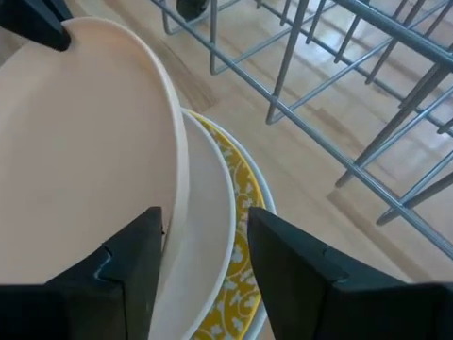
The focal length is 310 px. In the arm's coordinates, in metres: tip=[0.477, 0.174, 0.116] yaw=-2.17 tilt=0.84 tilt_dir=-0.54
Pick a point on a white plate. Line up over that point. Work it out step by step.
White plate: pixel (186, 296)
Where the gripper would land: (215, 256)
Error right in the picture ≈ -0.016 m
Error up in the picture ≈ -0.018 m
Picture right, in the arm's axes = (cos(yaw), sin(yaw)) = (cos(-2.17), sin(-2.17)) = (-0.564, -0.826)
Picture up, in the arm's axes = (-sin(yaw), cos(yaw)) = (0.826, -0.564)
Move = error right · picture right + error up · picture up = -0.016 · (-0.564, -0.826) + (-0.018) · (0.826, -0.564) = (-0.006, 0.023) m
Goal = tip + move = (0.477, 0.174) + (-0.006, 0.023) = (0.471, 0.197) m
Length of the move = √((-0.006)² + 0.023²) = 0.024 m
Lined up to begin with (within 0.02 m)? 0.024 ≥ 0.02, so no
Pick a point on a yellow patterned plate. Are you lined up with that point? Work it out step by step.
Yellow patterned plate: pixel (230, 315)
Where the gripper would land: (215, 256)
Error right in the picture ≈ 0.007 m
Error up in the picture ≈ -0.028 m
Picture right, in the arm's axes = (cos(yaw), sin(yaw)) = (cos(-2.17), sin(-2.17)) = (-0.564, -0.826)
Picture up, in the arm's axes = (-sin(yaw), cos(yaw)) = (0.826, -0.564)
Move = error right · picture right + error up · picture up = 0.007 · (-0.564, -0.826) + (-0.028) · (0.826, -0.564) = (-0.027, 0.010) m
Goal = tip + move = (0.477, 0.174) + (-0.027, 0.010) = (0.450, 0.184) m
Length of the move = √((-0.027)² + 0.010²) = 0.029 m
Lined up (within 0.02 m)? 0.029 ≥ 0.02, so no
